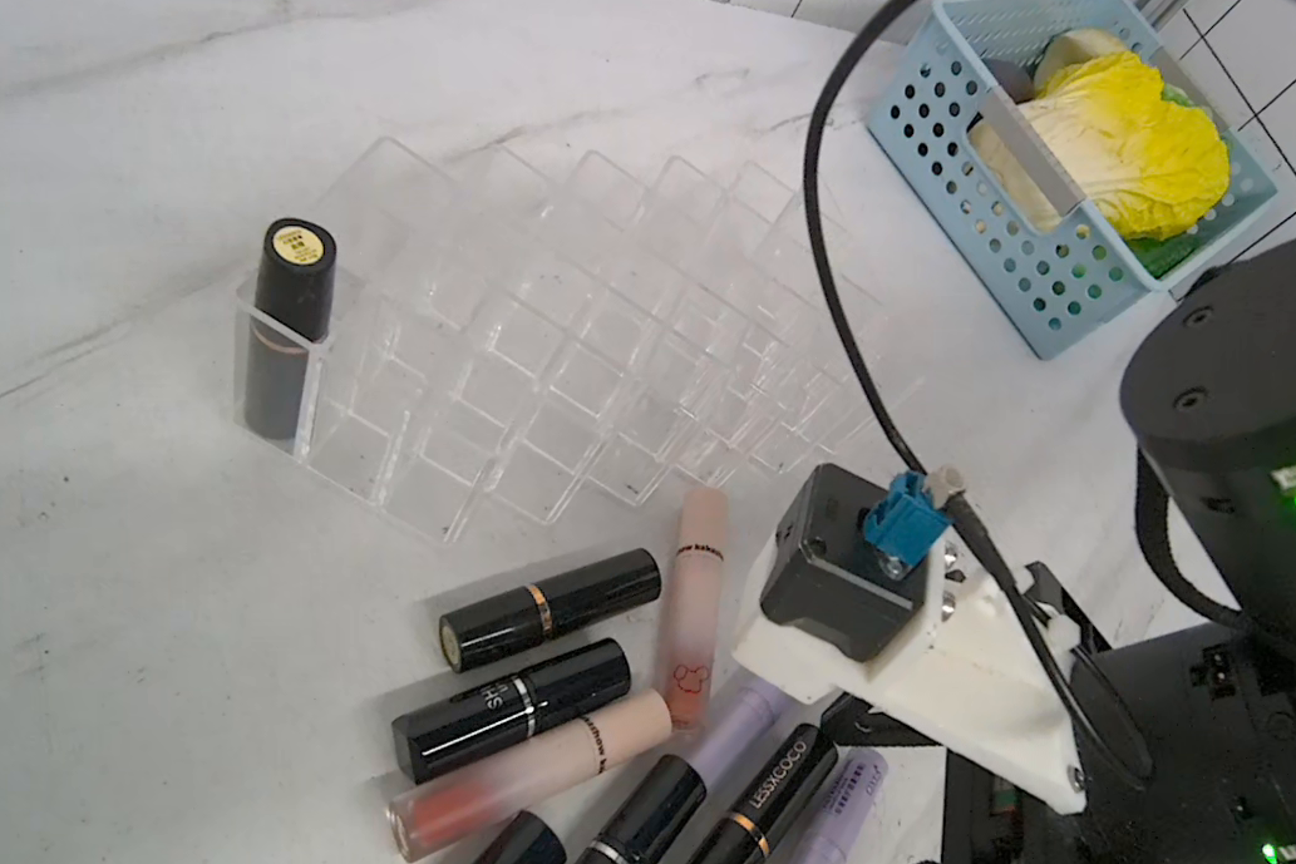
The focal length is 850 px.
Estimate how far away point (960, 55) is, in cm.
48.5
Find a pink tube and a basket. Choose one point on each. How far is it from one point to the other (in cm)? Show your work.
Pink tube: at (698, 573), depth ≈ 32.2 cm
Basket: at (1067, 276), depth ≈ 48.9 cm
Offset in the image plane ≈ 25.8 cm
Depth offset = 48.9 - 32.2 = 16.7 cm
Total distance = √(offset in the image plane² + depth offset²) = √(25.8² + 16.7²) = 30.7 cm
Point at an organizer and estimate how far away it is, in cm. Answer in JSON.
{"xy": [581, 334], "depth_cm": 36.5}
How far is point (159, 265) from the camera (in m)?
0.290
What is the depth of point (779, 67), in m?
0.531
